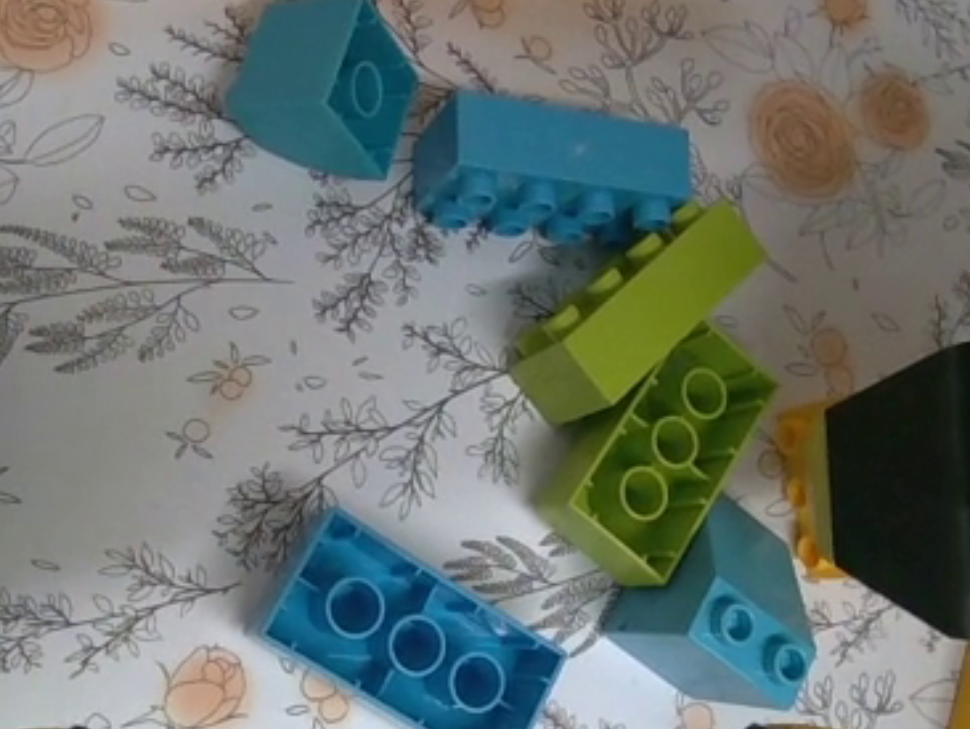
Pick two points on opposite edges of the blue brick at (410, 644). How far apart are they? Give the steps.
Real span ≈ 3.1 cm
Opposite edges: (377, 702), (449, 581)
Span in the image = √((449 - 377)² + (702 - 581)²) = 141 px
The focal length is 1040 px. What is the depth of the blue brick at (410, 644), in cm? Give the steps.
Distance from the camera = focal length × real span / span in the image = 1040 × 3.1 / 141 = 22.9 cm
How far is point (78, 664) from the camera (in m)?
0.220
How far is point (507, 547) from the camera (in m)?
0.257
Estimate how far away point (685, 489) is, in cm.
25.7
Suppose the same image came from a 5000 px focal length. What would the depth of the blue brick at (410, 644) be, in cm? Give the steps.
Distance from the camera = focal length × real span / span in the image = 5000 × 3.1 / 141 = 109.9 cm
